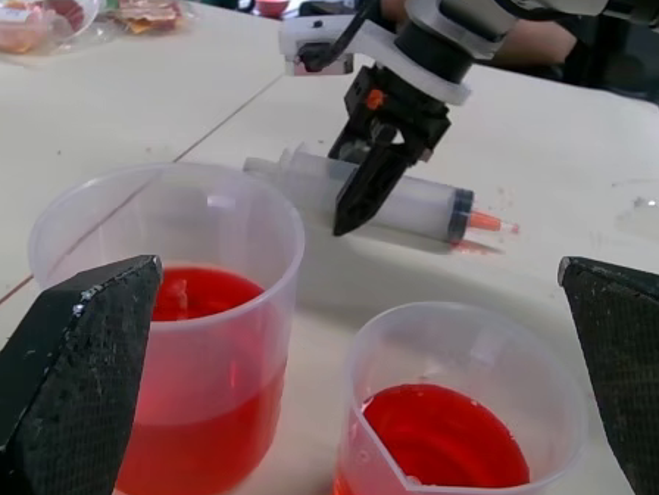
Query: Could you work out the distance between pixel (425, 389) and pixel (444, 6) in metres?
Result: about 0.199 m
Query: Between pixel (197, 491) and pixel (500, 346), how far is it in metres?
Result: about 0.128 m
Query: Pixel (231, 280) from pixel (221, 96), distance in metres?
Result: about 0.330 m
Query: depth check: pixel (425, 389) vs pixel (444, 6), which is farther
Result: pixel (444, 6)
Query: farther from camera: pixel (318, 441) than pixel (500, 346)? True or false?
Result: true
